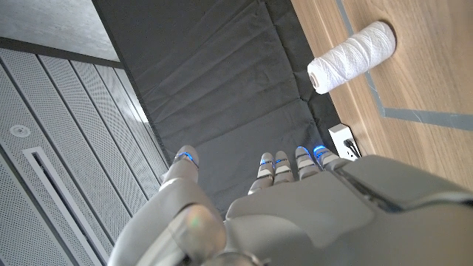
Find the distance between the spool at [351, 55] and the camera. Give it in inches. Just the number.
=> 8.7
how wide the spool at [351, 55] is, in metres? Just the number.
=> 0.048
